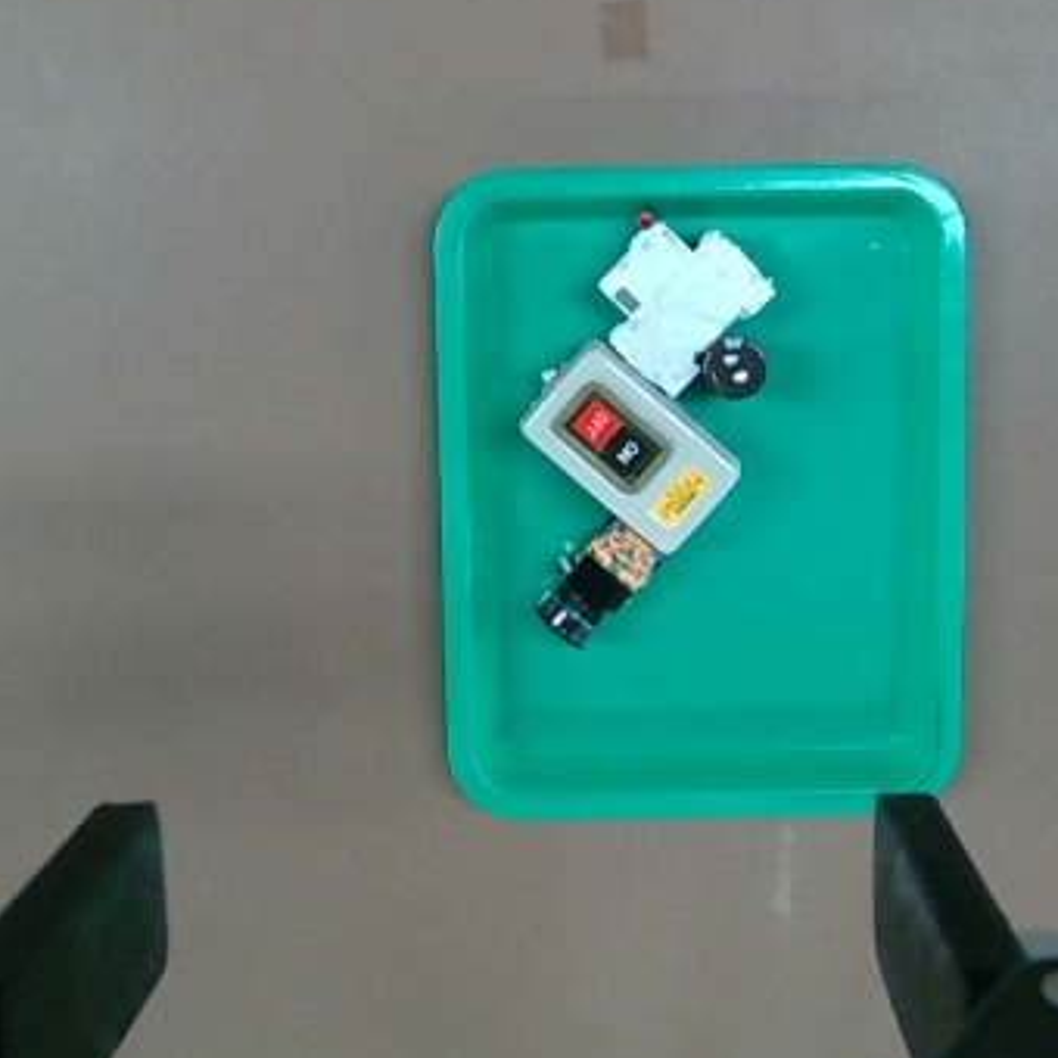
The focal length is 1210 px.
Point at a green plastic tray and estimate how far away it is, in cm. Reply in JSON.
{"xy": [782, 676], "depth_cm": 63.8}
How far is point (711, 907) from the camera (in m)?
0.65
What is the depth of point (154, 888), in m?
0.15
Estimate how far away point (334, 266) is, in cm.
62.1
